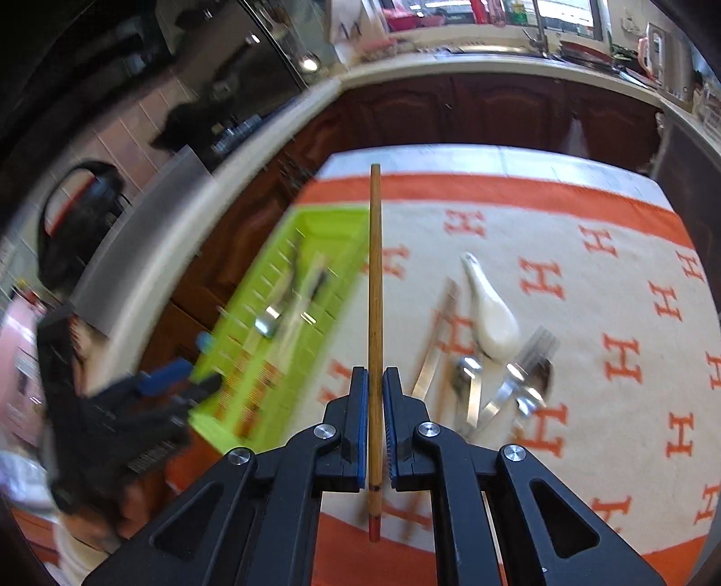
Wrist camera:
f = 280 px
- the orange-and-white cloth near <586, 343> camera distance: 20.0 cm
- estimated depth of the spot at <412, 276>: 29.6 cm
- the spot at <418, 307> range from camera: 27.4 cm
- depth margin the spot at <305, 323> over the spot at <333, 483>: 17.4 cm
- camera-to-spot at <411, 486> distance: 6.7 cm
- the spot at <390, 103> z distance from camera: 72.2 cm
